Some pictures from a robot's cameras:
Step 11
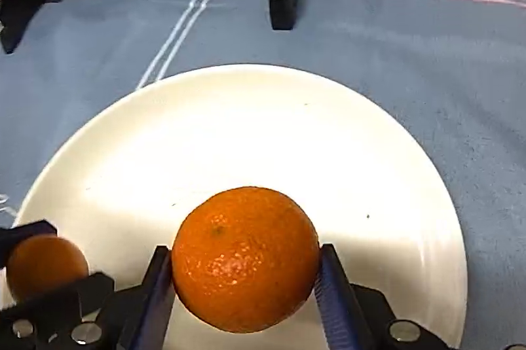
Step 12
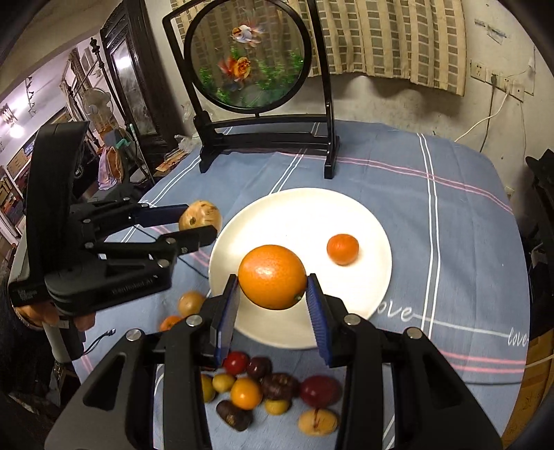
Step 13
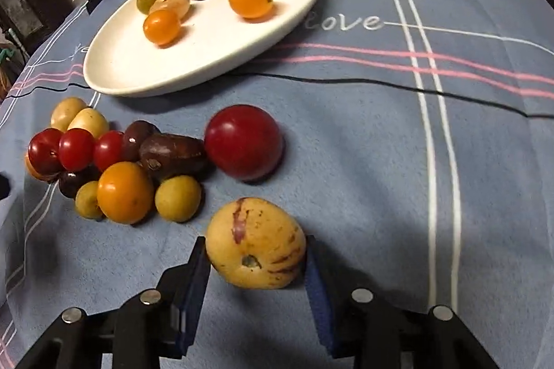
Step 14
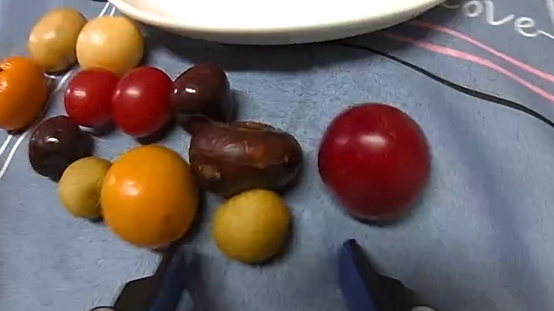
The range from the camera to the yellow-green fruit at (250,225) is 11.3 centimetres.
